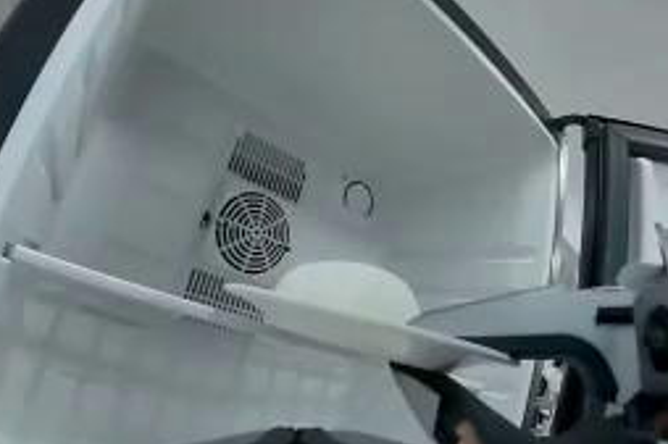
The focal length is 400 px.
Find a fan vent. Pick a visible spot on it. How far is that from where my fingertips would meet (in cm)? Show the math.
Where the fingertips would meet: at (309, 423), depth ≈ 11.0 cm
Fan vent: at (251, 229), depth ≈ 38.2 cm
Forward = object depth - fingertip depth = 38.2 - 11.0 = 27.2 cm
Right of the fingertips ≈ -3.8 cm
Down from the fingertips ≈ -6.4 cm
Total distance = √(forward² + right² + down²) = √(27.2² + (-3.8)² + (-6.4)²) = 28.2 cm
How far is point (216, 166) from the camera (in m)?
0.370
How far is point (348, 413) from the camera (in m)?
0.417
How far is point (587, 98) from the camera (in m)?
2.666
